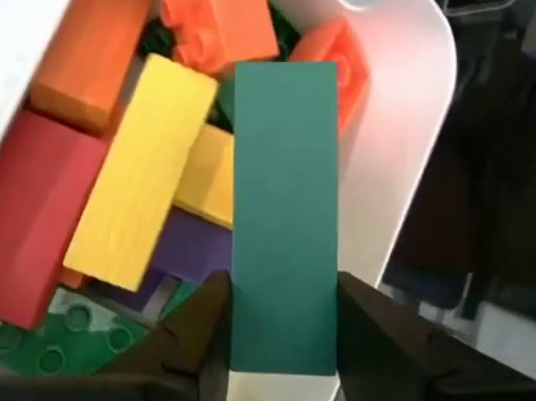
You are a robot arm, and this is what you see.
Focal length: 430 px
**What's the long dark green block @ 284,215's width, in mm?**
24

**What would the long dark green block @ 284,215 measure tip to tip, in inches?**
2.8

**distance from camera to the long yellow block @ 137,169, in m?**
0.133

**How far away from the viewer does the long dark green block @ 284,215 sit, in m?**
0.099

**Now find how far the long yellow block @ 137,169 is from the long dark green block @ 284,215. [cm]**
5.6

